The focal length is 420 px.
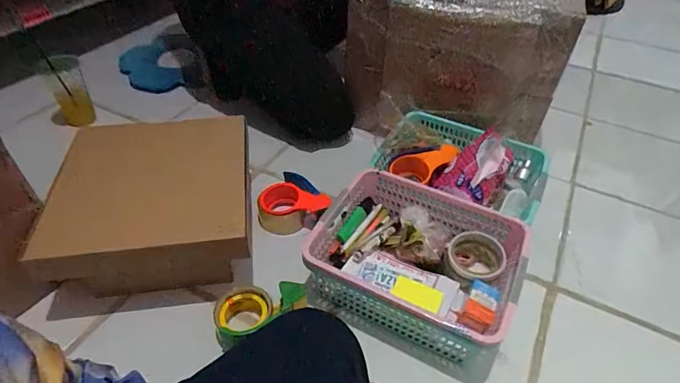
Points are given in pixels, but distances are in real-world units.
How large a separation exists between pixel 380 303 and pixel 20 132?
3.592 feet

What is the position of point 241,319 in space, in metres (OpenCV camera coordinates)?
(-0.161, 0.210, 0.692)

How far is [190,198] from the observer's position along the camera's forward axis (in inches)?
25.94

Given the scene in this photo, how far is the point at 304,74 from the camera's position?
1.277 m

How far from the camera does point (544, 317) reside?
0.701 m

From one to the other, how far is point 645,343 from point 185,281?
30.01 inches

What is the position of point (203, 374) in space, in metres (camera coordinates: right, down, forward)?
(-0.159, 0.213, 0.493)

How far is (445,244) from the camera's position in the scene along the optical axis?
753mm

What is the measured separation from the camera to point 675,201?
1120 millimetres

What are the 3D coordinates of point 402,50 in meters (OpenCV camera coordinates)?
(0.129, -0.292, 0.876)

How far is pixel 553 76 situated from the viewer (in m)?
0.862

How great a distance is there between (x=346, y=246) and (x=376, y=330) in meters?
0.147

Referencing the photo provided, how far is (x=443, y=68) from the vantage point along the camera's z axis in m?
0.880

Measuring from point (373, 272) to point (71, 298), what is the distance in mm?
497

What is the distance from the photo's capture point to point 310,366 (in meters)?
0.490

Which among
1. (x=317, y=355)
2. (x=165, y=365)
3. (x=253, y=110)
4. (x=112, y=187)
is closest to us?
(x=317, y=355)

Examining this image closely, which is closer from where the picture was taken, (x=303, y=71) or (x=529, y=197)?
(x=529, y=197)

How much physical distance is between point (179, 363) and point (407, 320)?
12.96 inches

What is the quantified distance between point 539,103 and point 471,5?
0.267 m

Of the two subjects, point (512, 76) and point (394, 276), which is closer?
point (394, 276)

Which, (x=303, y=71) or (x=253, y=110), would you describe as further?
(x=253, y=110)

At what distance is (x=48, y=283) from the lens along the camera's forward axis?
2.140ft

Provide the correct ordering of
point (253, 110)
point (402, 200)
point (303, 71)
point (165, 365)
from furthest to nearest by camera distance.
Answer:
point (253, 110) > point (303, 71) > point (402, 200) > point (165, 365)
